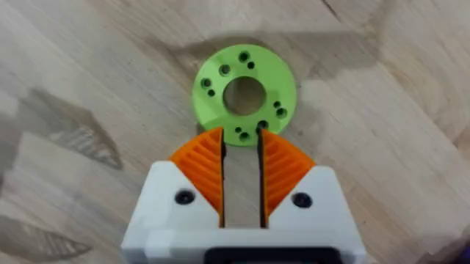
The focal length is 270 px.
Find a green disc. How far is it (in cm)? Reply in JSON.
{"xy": [242, 61], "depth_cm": 22.4}
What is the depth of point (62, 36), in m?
0.23
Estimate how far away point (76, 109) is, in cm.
24.5
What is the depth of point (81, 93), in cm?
24.1
